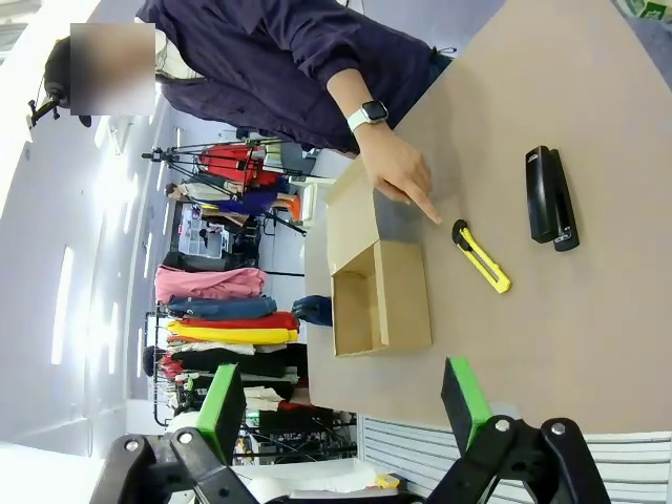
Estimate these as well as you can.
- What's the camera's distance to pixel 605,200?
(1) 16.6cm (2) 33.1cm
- (2)
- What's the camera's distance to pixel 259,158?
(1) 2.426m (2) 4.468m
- (2)
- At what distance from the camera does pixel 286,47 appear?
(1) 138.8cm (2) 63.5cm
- (2)
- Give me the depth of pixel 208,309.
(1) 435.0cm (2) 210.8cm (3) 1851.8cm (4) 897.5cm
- (2)
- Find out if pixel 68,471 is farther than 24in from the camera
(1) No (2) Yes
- (2)
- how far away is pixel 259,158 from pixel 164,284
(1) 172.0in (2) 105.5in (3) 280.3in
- (2)
